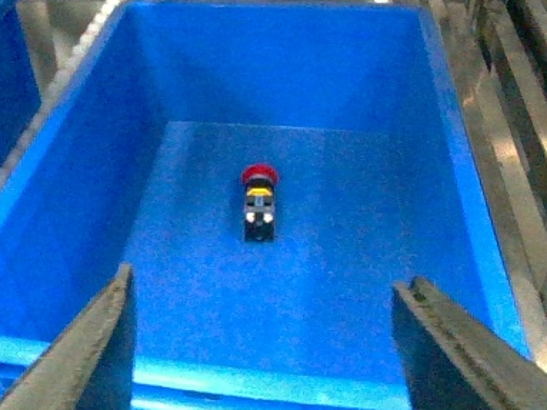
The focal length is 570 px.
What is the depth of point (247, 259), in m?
0.554
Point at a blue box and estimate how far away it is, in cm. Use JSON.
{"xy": [269, 379], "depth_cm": 27.7}
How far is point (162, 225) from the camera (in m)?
0.595
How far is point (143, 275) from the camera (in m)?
0.542
